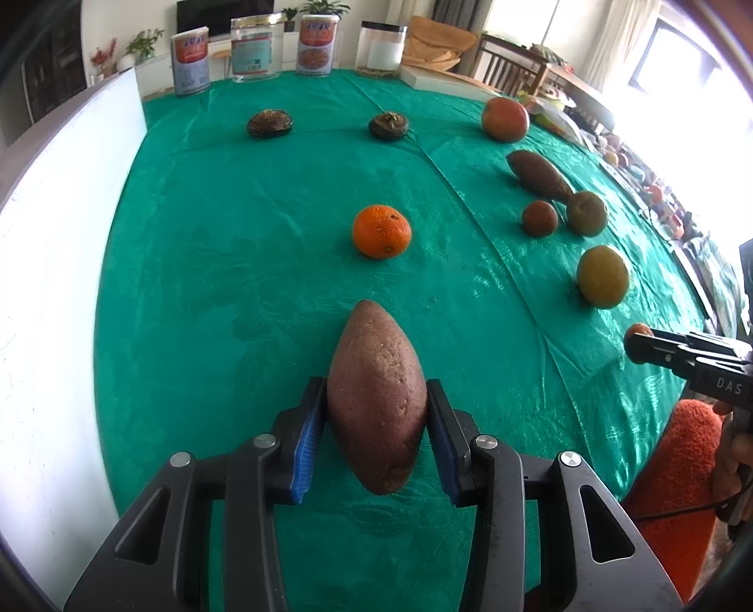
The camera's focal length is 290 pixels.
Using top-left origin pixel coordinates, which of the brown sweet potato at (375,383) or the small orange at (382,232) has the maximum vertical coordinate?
the brown sweet potato
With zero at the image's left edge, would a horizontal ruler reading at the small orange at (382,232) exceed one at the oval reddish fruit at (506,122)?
no
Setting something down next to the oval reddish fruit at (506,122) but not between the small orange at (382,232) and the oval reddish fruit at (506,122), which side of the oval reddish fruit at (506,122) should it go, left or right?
right
